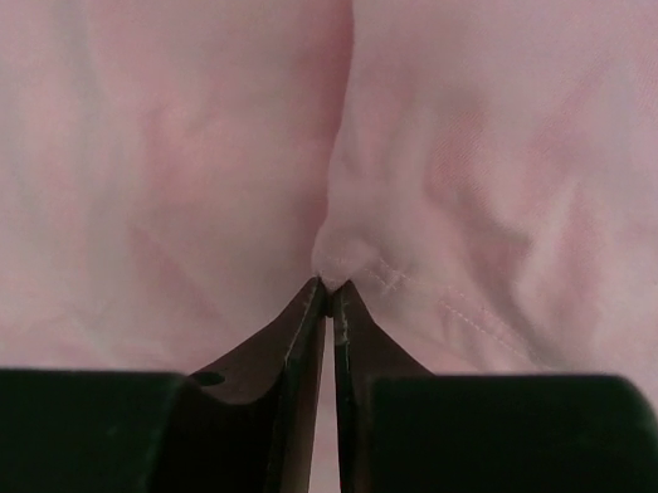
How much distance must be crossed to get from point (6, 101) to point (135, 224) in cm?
5.5

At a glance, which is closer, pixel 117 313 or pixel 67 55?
pixel 67 55

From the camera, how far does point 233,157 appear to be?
15.5 centimetres

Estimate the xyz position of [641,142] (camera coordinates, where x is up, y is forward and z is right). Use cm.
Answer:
(2.9, 13.4, 8.8)

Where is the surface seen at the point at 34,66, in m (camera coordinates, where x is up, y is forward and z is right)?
(0.056, 0.153, -0.090)

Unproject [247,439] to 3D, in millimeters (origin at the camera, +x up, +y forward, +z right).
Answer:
(-24, 63, -10)

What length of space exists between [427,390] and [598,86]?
125 millimetres

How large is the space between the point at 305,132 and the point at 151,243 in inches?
2.57

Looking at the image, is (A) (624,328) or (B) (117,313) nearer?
(A) (624,328)

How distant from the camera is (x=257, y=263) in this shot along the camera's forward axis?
0.168 m

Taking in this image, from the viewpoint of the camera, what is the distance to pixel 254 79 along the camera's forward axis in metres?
0.146

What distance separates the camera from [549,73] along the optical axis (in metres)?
0.130

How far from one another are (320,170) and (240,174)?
25 millimetres

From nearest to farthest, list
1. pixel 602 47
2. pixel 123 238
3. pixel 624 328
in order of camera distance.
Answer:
pixel 602 47
pixel 624 328
pixel 123 238

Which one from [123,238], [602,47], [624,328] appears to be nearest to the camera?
[602,47]

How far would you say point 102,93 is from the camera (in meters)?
0.153

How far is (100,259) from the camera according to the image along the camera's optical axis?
17.5cm

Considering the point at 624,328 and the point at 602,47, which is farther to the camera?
the point at 624,328

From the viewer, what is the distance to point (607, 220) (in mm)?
141

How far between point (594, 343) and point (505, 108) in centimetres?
7.8

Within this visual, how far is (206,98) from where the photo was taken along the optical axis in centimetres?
14.9

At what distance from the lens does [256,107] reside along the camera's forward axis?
0.488 feet

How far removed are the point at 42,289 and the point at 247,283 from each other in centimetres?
7.7
